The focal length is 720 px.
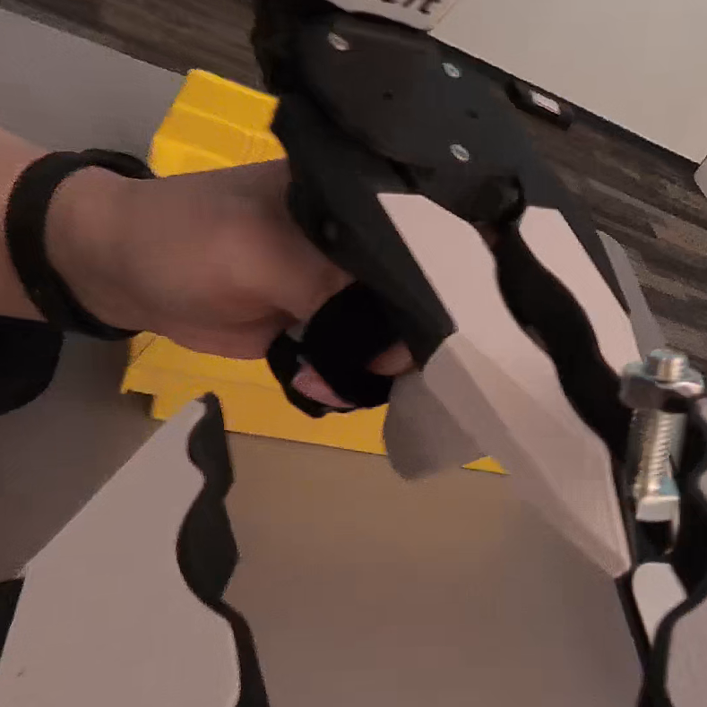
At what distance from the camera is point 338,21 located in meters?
0.210

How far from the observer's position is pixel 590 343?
180 mm

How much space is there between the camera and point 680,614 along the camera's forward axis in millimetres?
74

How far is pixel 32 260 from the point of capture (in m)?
0.275

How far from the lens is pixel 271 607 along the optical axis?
37.5 centimetres
